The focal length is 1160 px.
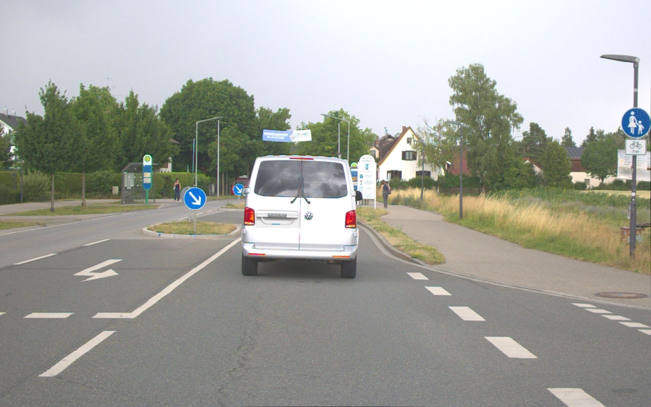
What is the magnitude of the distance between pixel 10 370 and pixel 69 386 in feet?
3.18

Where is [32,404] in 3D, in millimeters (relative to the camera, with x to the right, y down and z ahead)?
(-1958, 1370, 7818)

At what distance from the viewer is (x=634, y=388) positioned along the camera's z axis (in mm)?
8708

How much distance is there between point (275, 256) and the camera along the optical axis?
17.9 metres

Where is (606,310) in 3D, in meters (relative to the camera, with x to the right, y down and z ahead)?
(3.59, 1.40, 14.71)

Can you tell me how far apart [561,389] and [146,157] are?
68.3 m

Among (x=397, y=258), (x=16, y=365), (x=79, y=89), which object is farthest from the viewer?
(x=79, y=89)

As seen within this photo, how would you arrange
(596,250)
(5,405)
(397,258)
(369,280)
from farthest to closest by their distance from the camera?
1. (596,250)
2. (397,258)
3. (369,280)
4. (5,405)

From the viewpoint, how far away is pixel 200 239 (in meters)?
29.4

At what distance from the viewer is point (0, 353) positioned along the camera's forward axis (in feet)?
33.1

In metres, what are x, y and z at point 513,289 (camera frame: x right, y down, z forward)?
(2.84, 1.34, 17.36)

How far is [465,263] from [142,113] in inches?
2160

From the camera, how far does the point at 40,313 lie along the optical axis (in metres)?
13.2

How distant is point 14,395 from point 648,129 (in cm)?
1694

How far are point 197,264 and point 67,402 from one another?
42.4ft

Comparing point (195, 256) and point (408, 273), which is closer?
point (408, 273)

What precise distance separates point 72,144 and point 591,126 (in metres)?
39.0

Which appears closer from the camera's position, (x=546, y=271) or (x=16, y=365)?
(x=16, y=365)

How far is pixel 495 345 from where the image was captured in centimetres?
1116

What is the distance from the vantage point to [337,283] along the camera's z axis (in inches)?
702

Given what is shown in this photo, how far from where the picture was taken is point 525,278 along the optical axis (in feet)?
64.5

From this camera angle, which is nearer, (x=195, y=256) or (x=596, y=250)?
(x=195, y=256)

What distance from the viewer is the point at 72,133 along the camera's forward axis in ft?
189
